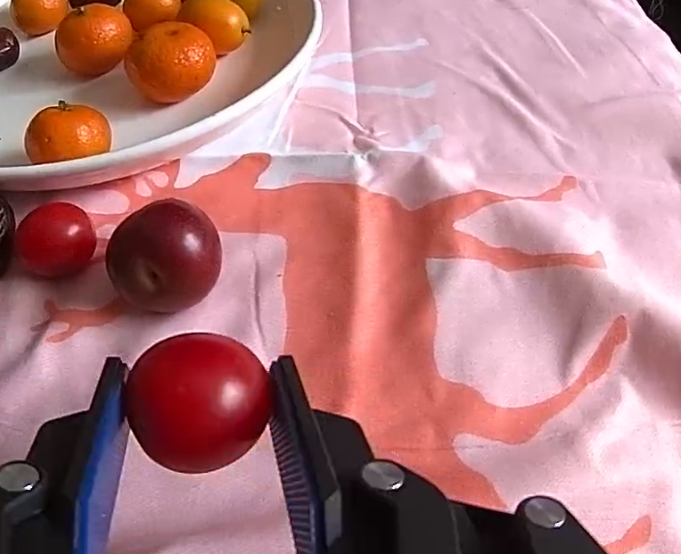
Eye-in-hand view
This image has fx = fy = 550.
Relative to the camera, is the point at x=383, y=521 nearer than the point at x=626, y=115? (yes/no) yes
What depth would a depth sensor at the camera report for the point at x=122, y=53? 26.4 cm
Which of these is closer to the viewer: the point at x=304, y=503 or the point at x=9, y=70? the point at x=304, y=503
How far away does the point at x=371, y=419 sit from the point where this was shot? 17.2 cm
Quick one: depth of the point at x=143, y=339? 18.4 cm
how far is it the point at x=122, y=53 to the point at x=371, y=419 22.9 cm
